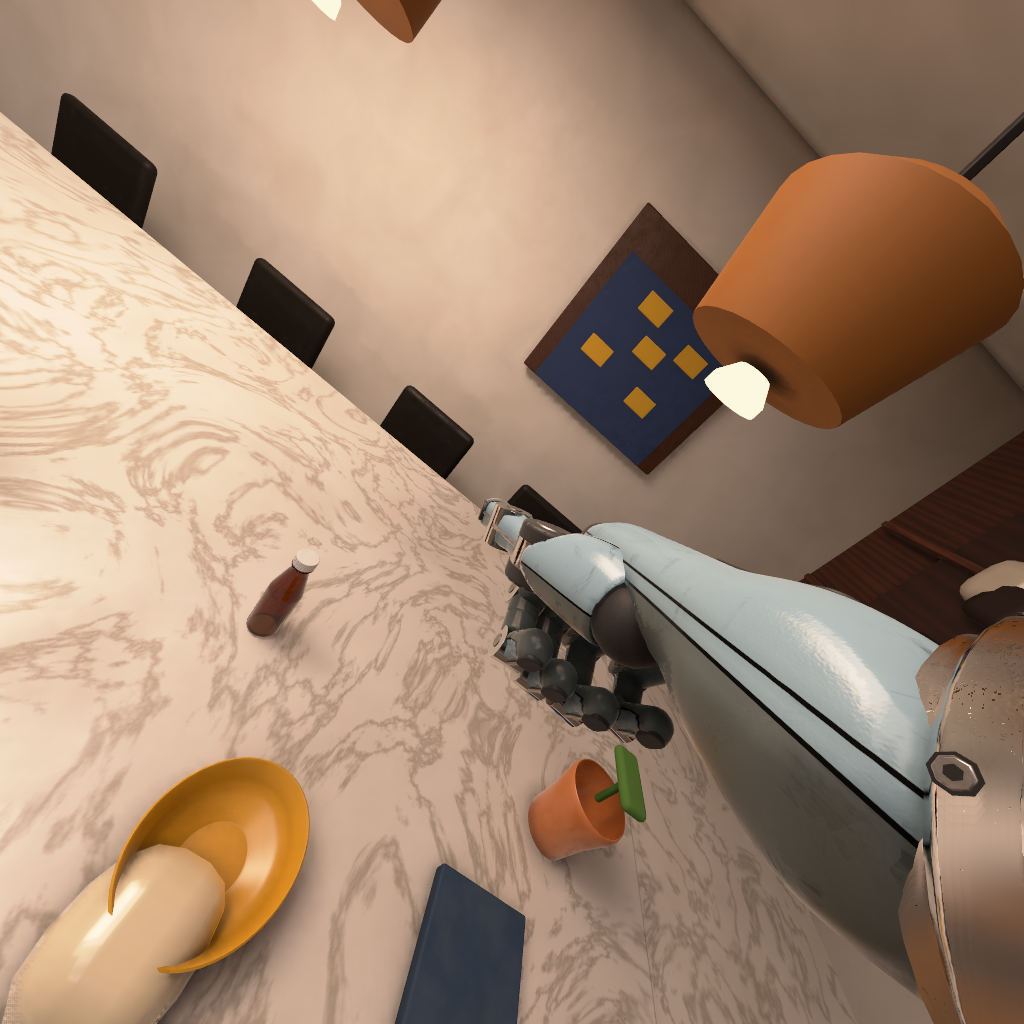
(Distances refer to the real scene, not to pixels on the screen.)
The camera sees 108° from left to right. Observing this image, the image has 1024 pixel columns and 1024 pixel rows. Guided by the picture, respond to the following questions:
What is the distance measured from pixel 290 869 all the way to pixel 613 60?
244.9 cm

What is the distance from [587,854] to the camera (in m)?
0.728

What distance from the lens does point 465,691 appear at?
0.814 metres

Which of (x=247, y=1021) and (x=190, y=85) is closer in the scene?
(x=247, y=1021)

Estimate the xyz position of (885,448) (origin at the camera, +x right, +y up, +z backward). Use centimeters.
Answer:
(177.3, 30.1, -176.0)

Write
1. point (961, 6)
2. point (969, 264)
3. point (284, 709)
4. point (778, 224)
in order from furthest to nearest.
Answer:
point (961, 6) > point (284, 709) > point (778, 224) > point (969, 264)

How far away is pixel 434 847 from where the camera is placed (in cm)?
56.6

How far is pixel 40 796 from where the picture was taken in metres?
0.373

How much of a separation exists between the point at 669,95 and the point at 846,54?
1.845ft

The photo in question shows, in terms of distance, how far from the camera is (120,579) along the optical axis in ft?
1.790

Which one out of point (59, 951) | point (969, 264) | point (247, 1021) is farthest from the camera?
point (969, 264)

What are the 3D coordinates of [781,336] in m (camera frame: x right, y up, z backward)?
(0.336, 0.219, -0.462)

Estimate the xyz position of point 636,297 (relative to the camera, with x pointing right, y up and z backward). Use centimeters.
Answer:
(55.1, 95.0, -164.1)

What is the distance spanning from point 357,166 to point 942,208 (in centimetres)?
212.3

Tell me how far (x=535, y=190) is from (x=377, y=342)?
1.004 m

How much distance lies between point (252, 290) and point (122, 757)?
72.73 inches

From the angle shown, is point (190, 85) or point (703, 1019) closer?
point (703, 1019)

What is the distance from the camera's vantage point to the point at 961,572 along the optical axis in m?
1.063

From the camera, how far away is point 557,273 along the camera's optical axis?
5.586 feet

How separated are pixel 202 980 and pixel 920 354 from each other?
3.356 ft

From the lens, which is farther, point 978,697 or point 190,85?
point 190,85

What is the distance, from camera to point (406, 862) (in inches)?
20.89

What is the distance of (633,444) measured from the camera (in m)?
1.868
